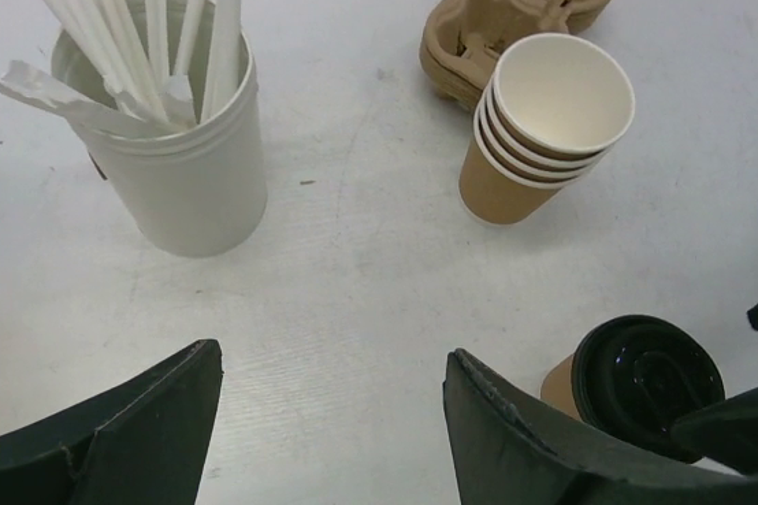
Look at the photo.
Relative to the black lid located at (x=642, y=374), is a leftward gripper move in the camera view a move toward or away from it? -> away from
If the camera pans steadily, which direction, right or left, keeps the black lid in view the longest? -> right
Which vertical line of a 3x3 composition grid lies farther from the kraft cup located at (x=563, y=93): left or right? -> left
